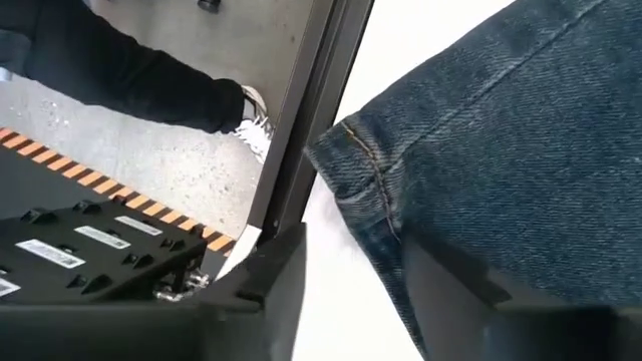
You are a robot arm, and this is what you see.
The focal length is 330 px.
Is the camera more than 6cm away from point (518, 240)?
yes
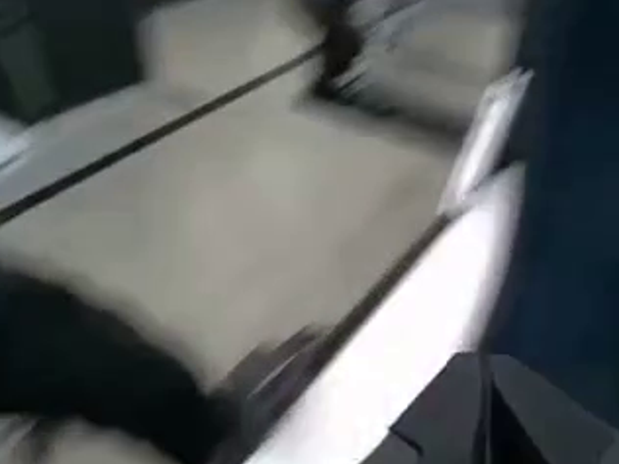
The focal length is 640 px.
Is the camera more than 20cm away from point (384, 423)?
yes
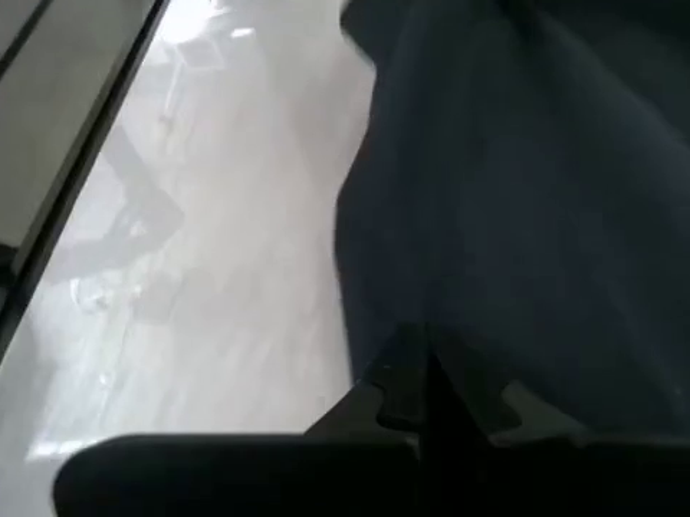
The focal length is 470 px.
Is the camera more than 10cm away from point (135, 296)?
yes
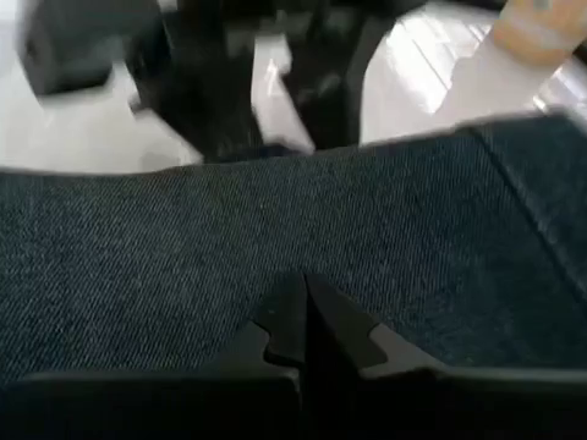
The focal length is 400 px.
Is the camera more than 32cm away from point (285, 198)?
no
